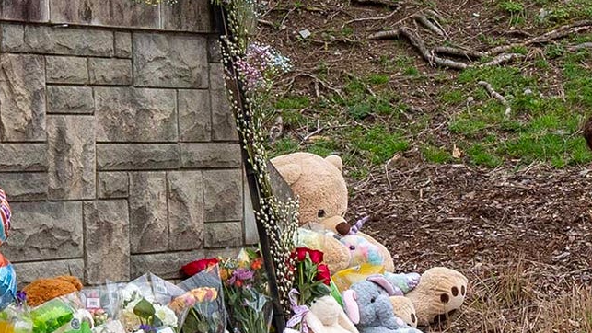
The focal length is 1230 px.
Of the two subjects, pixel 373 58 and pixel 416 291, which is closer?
pixel 416 291

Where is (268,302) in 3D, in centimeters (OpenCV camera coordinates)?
(-12, 61, 555)

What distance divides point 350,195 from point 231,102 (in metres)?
3.24

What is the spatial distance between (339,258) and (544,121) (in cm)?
374

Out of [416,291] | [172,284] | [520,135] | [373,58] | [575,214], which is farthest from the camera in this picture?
[373,58]

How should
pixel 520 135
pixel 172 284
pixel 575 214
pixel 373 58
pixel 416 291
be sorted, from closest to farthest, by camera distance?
pixel 172 284
pixel 416 291
pixel 575 214
pixel 520 135
pixel 373 58

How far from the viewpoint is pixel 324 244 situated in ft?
20.7

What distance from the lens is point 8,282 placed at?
4.28 m

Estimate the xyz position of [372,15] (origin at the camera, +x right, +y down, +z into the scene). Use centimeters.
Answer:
(73, -146, 1178)

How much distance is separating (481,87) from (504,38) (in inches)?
37.9

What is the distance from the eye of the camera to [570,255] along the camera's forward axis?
7.35m

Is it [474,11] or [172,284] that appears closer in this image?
[172,284]

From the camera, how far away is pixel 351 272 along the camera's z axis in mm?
6345

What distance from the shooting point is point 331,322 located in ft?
18.5

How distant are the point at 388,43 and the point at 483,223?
3684 millimetres

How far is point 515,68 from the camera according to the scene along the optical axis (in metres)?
10.6

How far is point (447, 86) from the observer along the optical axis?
10.5 meters

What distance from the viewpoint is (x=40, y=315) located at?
4.70 metres

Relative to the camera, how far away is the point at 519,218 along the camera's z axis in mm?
8041

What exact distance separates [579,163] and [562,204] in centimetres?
82

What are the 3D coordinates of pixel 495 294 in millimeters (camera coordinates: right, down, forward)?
(1088, 700, 6677)

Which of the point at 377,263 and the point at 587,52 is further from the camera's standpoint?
the point at 587,52

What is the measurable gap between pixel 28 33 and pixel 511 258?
351cm
